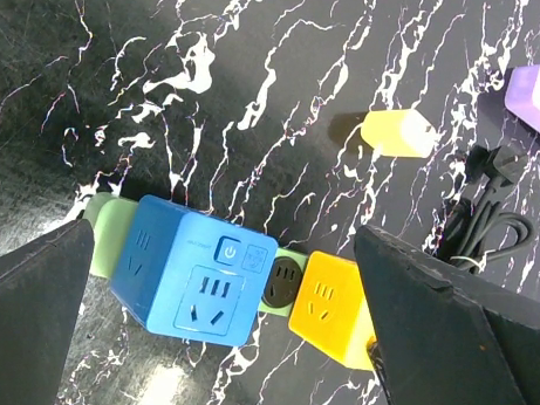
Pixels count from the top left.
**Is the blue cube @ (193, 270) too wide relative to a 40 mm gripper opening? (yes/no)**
yes

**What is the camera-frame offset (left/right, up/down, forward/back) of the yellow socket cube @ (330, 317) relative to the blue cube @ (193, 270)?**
right by 82 mm, down by 46 mm, forward by 77 mm

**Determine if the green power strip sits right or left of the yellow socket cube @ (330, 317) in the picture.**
left

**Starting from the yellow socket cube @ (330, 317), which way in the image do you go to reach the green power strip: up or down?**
up

